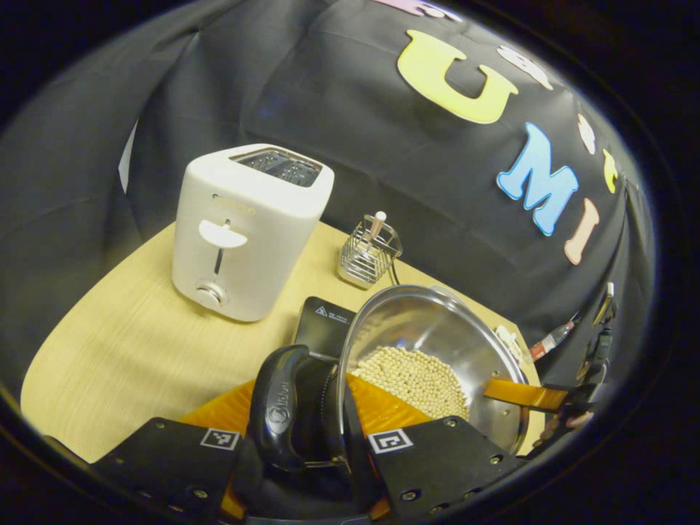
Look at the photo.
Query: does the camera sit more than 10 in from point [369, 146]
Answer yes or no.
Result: yes
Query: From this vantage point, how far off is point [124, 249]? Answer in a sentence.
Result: The depth is 18.4 in.
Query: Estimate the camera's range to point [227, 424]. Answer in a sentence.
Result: I'd estimate 2.5 in.
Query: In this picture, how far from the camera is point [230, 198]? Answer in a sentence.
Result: The camera is 5.8 in from point [230, 198].
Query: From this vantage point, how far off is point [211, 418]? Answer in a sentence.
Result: Its depth is about 2.5 in.
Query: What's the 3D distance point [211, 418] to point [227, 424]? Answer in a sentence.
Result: I'd say 0.4 in.
